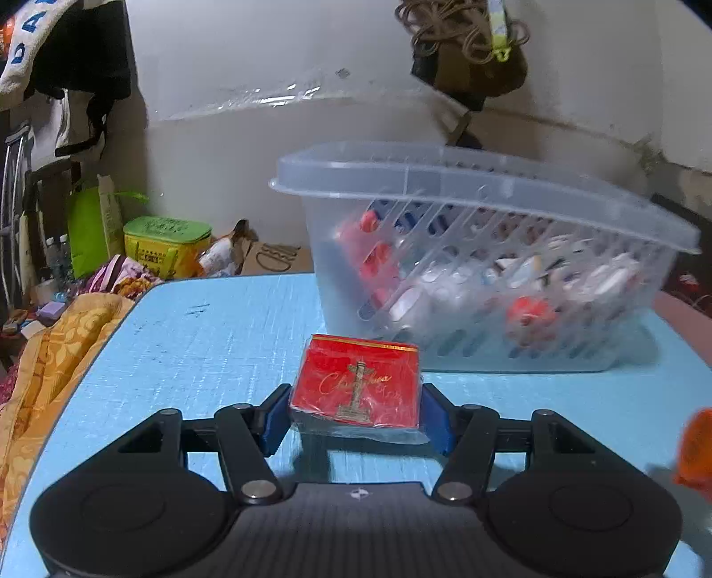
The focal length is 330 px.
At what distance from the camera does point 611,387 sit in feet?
0.617

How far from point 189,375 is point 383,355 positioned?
0.459 feet

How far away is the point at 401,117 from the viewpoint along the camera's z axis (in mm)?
789

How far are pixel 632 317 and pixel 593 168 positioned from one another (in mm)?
1013

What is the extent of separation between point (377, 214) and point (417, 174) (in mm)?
28

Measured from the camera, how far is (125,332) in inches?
9.55

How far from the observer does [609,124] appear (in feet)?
2.385

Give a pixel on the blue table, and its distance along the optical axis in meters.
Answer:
(200, 338), 0.238 meters

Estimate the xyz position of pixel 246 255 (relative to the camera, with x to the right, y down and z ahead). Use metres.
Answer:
(-0.331, -0.182, 0.950)

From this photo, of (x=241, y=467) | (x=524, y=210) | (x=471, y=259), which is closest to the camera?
(x=241, y=467)

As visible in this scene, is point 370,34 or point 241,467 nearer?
point 241,467

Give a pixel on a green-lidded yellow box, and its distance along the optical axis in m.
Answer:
(167, 242), 0.799 m

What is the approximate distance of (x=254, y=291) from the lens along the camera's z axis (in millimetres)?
301

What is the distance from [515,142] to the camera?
80.4 centimetres

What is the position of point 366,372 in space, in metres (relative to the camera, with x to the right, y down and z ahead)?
(0.004, 0.025, 0.142)

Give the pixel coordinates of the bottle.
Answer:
[697, 449]

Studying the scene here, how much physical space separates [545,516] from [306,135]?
37.44 inches

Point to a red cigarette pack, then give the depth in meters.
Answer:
[358, 385], 0.137 meters

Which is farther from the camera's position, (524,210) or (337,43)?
(337,43)

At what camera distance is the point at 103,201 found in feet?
2.317

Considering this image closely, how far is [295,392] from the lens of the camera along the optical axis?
0.433 ft

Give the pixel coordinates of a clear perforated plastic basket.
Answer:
(490, 276)
